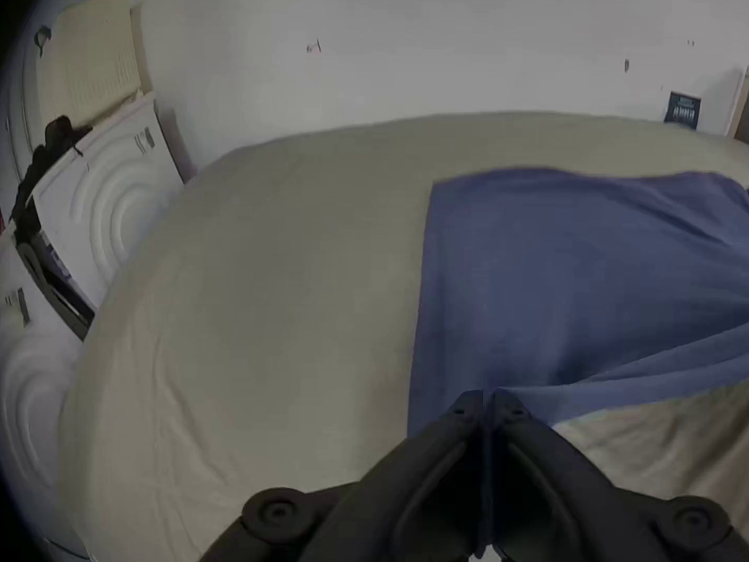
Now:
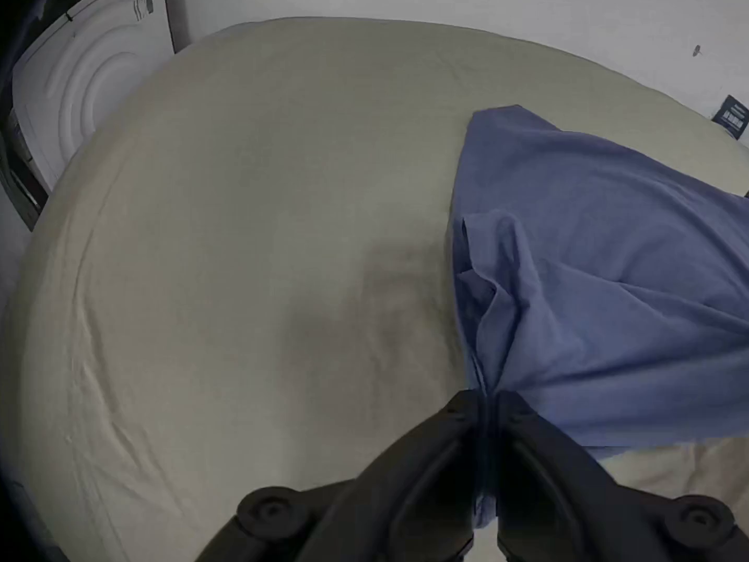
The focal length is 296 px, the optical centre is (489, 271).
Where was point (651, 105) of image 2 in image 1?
[598, 132]
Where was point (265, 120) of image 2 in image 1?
[289, 234]
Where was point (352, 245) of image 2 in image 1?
[374, 309]
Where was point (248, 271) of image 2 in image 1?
[306, 339]
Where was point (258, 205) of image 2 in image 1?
[303, 295]
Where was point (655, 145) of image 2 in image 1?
[600, 169]
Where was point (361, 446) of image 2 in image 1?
[398, 433]
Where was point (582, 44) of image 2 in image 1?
[527, 97]
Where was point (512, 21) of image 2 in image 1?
[463, 97]
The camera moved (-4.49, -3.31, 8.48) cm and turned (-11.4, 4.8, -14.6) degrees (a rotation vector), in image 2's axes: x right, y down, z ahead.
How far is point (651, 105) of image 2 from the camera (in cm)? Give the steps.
Match in image 1: (598, 132)
Lens distortion: too large to triangulate
Estimated depth ≈ 54.3 cm
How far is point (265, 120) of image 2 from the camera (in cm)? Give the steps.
Match in image 1: (289, 234)
Lens distortion: too large to triangulate
Estimated depth ≈ 23.6 cm
